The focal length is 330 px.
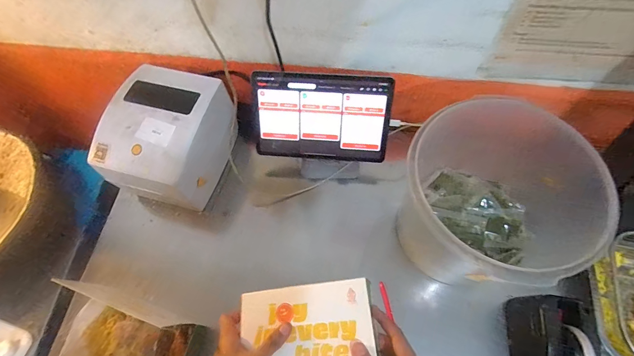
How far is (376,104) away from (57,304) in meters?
0.667

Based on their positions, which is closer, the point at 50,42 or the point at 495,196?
the point at 495,196

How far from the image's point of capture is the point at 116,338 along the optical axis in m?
0.530

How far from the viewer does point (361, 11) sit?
51.3 centimetres

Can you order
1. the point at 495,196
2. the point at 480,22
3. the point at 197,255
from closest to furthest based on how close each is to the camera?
the point at 480,22, the point at 495,196, the point at 197,255

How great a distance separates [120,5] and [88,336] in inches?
21.59

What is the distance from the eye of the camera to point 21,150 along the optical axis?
0.655 meters

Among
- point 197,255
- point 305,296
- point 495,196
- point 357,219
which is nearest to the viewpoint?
point 305,296

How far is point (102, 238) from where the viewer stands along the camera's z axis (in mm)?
649

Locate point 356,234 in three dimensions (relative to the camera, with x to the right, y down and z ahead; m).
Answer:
(0.161, 0.235, 1.374)

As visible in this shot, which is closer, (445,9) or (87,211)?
(445,9)

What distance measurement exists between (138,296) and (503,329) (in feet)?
2.071

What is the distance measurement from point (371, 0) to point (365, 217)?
0.975 meters

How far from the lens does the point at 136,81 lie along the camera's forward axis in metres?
0.608

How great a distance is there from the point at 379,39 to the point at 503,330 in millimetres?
529

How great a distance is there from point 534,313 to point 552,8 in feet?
1.453

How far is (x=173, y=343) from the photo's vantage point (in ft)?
1.730

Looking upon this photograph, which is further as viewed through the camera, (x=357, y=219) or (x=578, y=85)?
(x=357, y=219)

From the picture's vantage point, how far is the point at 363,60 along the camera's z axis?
0.595 metres

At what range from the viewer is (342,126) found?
2.036 feet

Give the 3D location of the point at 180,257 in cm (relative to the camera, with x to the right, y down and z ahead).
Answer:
(-25.7, 15.0, 62.7)

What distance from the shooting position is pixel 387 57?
1.894ft

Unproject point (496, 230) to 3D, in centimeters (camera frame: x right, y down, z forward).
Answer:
(29.3, 8.6, 54.3)
